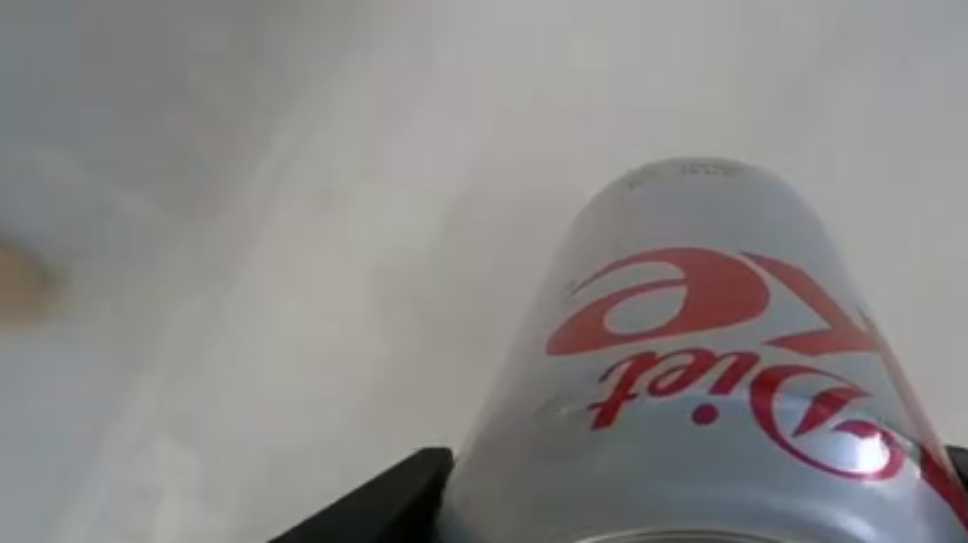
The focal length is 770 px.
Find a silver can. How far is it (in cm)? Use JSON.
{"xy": [726, 427], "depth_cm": 7.4}
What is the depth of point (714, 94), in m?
0.312
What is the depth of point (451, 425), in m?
0.320
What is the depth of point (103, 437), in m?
0.301
